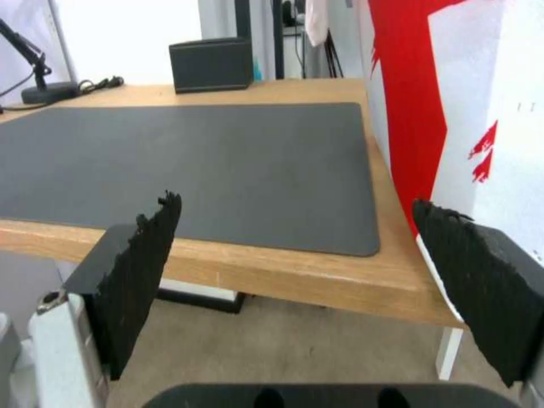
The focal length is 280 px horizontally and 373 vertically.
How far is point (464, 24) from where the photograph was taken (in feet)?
0.469

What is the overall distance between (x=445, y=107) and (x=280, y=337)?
107.4 cm

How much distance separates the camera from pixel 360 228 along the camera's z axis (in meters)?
0.255

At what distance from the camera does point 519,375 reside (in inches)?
3.12

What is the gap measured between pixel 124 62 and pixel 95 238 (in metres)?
0.848

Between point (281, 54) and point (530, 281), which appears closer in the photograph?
point (530, 281)

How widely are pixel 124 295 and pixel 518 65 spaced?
0.602 ft

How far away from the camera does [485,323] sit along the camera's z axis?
0.090m

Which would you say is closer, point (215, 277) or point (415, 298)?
point (415, 298)

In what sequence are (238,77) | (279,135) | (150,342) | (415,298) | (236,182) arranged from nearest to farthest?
(415,298) → (236,182) → (279,135) → (238,77) → (150,342)

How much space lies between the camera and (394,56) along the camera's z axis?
0.629 ft

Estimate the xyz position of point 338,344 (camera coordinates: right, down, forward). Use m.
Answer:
(0.252, 0.419, 1.091)

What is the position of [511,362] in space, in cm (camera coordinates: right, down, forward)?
(7.1, 3.6, 8.1)

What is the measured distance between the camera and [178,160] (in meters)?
0.402

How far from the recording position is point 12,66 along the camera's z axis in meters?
1.019

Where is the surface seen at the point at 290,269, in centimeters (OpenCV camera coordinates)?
(1.3, 4.0, 22.6)

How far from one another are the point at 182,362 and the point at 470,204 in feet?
3.717

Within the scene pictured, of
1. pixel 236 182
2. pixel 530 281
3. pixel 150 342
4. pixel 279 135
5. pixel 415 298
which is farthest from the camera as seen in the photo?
pixel 150 342

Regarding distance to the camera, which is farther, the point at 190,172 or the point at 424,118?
the point at 190,172

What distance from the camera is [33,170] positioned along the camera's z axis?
1.326ft

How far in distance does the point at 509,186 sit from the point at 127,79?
1093 millimetres

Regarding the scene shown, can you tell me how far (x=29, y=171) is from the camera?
405mm

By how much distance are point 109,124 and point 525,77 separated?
629 mm
